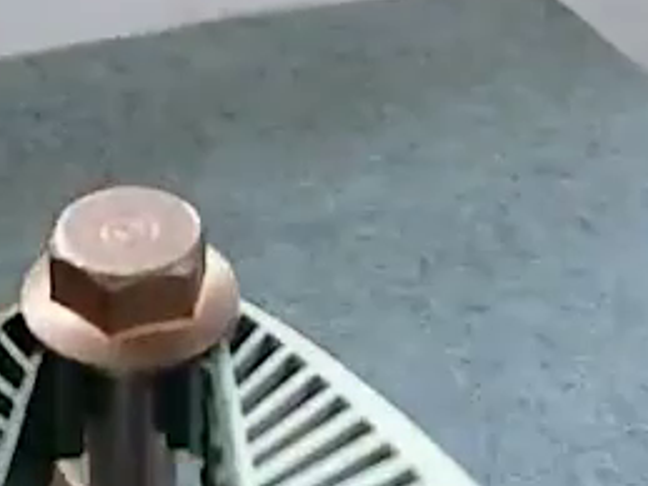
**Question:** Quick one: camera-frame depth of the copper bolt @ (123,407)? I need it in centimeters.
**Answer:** 11.7

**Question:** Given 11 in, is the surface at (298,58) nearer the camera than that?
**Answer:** No.

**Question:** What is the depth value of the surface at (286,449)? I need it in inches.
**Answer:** 3.9

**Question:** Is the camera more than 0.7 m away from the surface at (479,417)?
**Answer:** No.

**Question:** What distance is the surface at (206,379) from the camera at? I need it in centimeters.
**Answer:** 11.2

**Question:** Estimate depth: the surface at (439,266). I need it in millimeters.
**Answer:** 533

